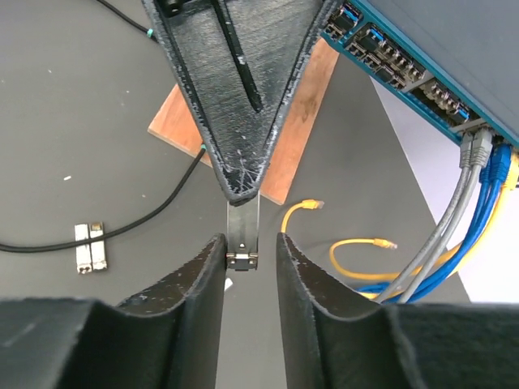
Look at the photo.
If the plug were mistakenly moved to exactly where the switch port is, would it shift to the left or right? right
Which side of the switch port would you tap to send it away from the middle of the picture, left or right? left
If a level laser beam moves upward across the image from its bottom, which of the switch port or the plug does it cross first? the plug
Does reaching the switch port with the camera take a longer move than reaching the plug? yes
